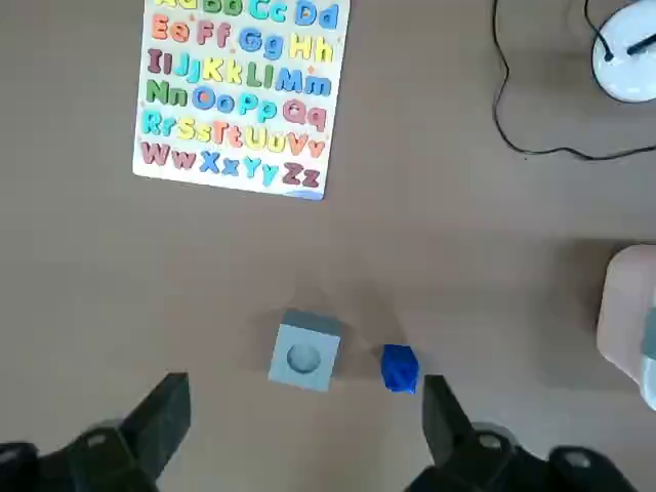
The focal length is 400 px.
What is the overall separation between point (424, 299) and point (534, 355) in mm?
210

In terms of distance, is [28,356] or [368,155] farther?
[28,356]

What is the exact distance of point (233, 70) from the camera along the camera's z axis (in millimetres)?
594

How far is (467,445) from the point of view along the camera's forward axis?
0.314 feet

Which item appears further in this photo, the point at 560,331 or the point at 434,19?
the point at 560,331

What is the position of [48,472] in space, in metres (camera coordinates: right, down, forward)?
(-0.067, 0.052, 0.094)

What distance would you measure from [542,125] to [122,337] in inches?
29.71

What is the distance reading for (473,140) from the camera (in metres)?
0.608

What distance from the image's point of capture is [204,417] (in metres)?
0.683

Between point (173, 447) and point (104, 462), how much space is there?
0.133 feet

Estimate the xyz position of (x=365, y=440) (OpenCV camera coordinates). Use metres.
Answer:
(0.062, 0.327, 0.687)

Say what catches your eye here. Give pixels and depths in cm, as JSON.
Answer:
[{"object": "grey block", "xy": [304, 355], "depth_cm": 59.6}, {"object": "blue toy", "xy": [399, 367], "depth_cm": 58.8}]

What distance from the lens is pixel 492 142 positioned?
0.608 m

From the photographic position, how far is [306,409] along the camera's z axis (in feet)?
2.229

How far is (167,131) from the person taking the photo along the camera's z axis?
60.9 cm

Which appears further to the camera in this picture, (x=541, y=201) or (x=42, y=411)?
(x=42, y=411)

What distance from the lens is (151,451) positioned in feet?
0.369

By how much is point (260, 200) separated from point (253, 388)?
0.319m
